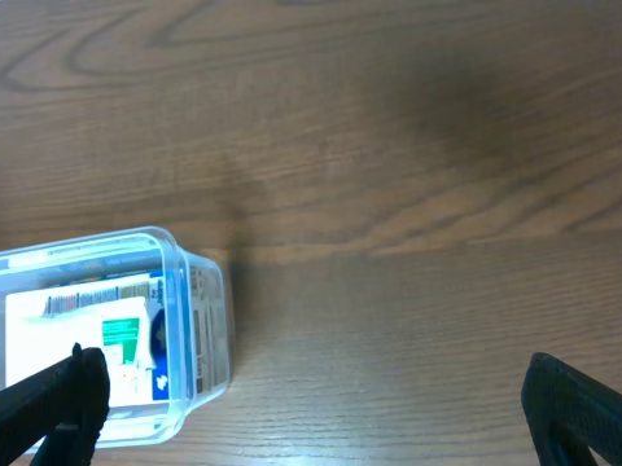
Q1. For this image, determine the depth of the spot at (x=560, y=117). In centimeters, please. Format: JSON
A1. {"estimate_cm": 31.9}

Q2. For this image, determine the depth of the spot at (x=503, y=223). In centimeters, please. Format: JSON
A2. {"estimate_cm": 31.5}

Q3. For this image, determine the depth of the spot at (x=75, y=40). In centimeters, please. Format: JSON
A3. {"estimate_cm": 44.8}

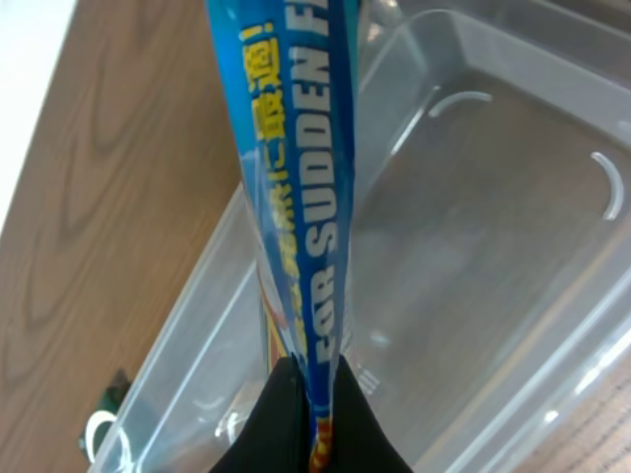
Q4. For this image, determine the depth of the spot at (x=429, y=259). In centimeters, please. Format: JSON
A4. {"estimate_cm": 23.5}

Q5. For this image, determine the depth of the spot at (x=450, y=103). In centimeters, please. Format: JSON
A5. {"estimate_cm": 22.8}

Q6. For this image, determine the depth of the spot at (x=193, y=209). In centimeters, please. Format: JSON
A6. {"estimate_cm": 32.1}

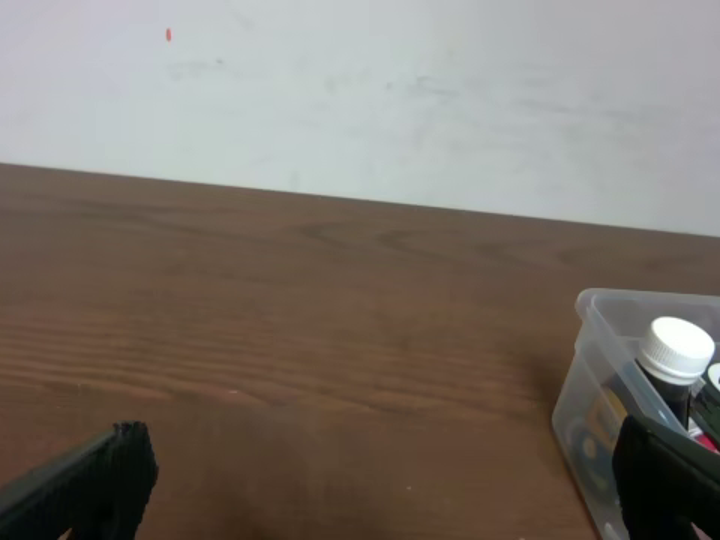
Q7. For this image, determine the depth of the spot at (x=603, y=84). In centimeters, please. Format: JSON
A7. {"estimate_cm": 53.2}

Q8. For this image, determine the depth of the spot at (x=389, y=405). In centimeters, please. Format: JSON
A8. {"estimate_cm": 32.8}

Q9. For this image, determine the depth of the spot at (x=599, y=260). In centimeters, please. Format: JSON
A9. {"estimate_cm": 54.6}

